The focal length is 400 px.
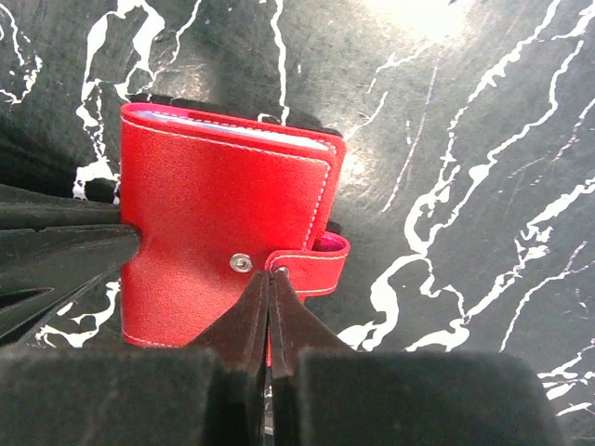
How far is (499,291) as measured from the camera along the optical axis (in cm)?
19.7

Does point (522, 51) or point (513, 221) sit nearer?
point (522, 51)

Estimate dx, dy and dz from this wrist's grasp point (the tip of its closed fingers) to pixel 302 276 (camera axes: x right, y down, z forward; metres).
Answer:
(0.013, 0.001, 0.013)

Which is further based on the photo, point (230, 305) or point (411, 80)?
point (230, 305)

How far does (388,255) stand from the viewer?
18.1 cm

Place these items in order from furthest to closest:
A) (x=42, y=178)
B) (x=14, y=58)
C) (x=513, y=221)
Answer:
(x=513, y=221), (x=42, y=178), (x=14, y=58)

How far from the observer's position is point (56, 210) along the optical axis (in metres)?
0.138

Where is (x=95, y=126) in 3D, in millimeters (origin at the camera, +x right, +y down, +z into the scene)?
(-73, -35, 141)

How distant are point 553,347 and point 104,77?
249 millimetres

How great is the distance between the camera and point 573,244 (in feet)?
0.610

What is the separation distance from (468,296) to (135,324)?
0.508ft

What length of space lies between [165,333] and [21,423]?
5.95 inches

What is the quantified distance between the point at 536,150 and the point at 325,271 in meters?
0.094

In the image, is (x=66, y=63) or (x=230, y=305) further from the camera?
(x=230, y=305)

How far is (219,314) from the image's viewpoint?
16.8cm

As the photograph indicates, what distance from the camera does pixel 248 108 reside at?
0.468 feet

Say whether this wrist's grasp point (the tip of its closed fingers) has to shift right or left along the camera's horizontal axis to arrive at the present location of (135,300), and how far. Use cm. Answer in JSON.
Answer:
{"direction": "left", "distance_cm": 5.8}

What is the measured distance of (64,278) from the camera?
134mm

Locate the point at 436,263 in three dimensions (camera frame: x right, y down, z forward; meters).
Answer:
(0.062, 0.018, 0.185)

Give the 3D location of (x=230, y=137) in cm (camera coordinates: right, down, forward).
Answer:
(-2.3, -2.9, 13.3)

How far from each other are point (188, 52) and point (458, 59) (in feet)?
0.299

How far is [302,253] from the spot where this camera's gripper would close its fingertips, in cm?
1.7

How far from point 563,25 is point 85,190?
7.07 inches

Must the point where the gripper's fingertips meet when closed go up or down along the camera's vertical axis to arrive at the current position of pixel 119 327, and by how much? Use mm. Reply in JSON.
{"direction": "down", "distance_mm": 30}

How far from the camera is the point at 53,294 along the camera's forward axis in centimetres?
13.6

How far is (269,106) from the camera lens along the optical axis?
0.143 m

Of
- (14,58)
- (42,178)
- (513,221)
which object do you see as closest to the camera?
(14,58)
